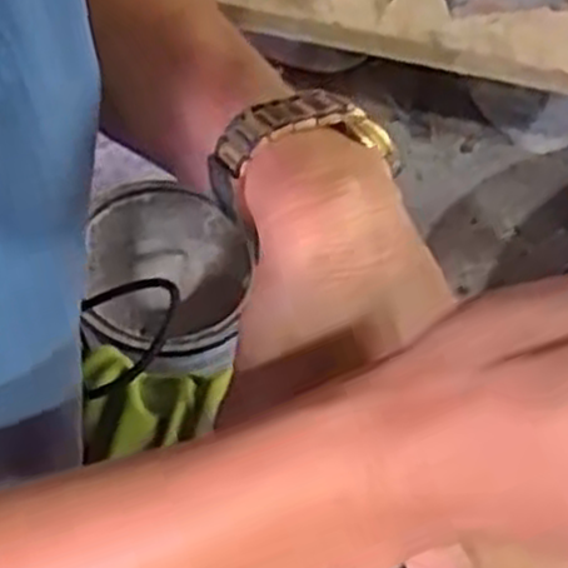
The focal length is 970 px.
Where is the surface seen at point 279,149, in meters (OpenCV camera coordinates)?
(-0.002, -0.043, 0.319)

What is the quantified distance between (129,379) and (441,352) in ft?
1.05

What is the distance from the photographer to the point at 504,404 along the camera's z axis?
20.6 cm

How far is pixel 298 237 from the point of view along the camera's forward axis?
0.984ft

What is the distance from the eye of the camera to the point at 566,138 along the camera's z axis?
45.03 inches

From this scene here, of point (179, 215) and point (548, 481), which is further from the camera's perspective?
point (179, 215)

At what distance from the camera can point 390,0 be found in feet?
2.24

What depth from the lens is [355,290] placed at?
30.1 centimetres

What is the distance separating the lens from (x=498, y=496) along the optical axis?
20.5cm

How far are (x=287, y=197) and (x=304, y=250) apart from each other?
0.063ft

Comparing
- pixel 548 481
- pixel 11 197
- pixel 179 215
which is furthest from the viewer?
pixel 179 215

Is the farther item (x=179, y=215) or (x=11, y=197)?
(x=179, y=215)

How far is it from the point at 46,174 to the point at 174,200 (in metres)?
0.54

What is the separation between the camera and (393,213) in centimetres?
31.9

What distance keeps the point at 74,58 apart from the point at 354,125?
0.11 m

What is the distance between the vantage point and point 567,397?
0.650 ft

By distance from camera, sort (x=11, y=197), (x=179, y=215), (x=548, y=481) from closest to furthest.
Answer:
(x=548, y=481), (x=11, y=197), (x=179, y=215)

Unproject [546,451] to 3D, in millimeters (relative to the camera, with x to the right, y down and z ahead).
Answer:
(52, 34, 200)

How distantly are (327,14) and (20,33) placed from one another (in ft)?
1.25

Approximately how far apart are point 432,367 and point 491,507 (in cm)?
3.2

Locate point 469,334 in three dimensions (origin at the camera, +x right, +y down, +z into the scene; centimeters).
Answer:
(4.0, 1.1, 21.7)

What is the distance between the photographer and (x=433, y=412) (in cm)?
21.4
